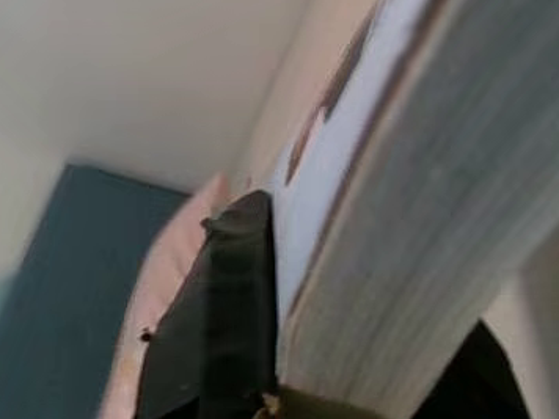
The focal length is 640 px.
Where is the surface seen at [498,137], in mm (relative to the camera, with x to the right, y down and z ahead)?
(24, -8, 69)

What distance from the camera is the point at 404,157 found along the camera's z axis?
0.233 feet

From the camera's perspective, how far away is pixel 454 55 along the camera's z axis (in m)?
0.067

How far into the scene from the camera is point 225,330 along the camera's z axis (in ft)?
0.212

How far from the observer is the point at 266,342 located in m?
0.064

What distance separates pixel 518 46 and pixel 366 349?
35mm

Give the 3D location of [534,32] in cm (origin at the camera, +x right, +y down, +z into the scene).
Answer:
(2.6, -1.8, 6.5)

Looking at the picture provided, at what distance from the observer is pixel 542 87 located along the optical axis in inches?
2.64

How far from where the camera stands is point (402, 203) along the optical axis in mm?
72

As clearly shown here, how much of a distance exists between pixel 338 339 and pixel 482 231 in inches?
0.81

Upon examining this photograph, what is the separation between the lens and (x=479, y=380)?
0.074m

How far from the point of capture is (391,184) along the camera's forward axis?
72mm

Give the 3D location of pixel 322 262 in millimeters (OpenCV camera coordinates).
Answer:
(5, 6, 70)

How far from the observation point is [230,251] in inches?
2.92
